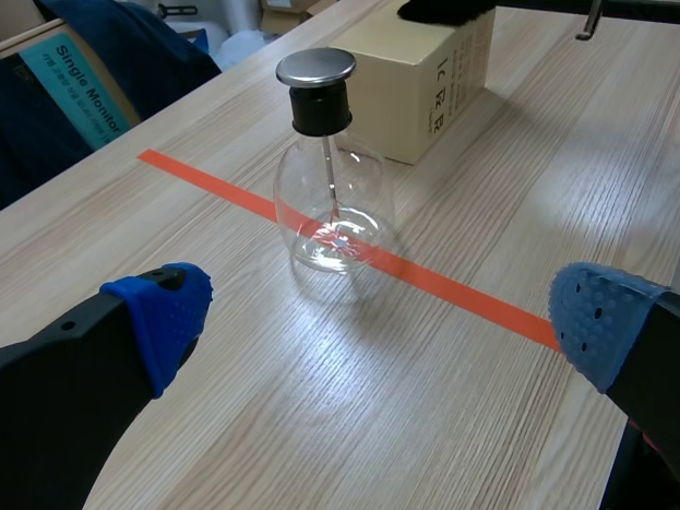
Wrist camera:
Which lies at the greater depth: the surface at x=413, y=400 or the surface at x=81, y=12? I think the surface at x=81, y=12.
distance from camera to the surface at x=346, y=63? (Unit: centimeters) It's about 25.7 centimetres away.
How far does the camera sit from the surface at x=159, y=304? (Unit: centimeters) Estimated at 9.0 centimetres.
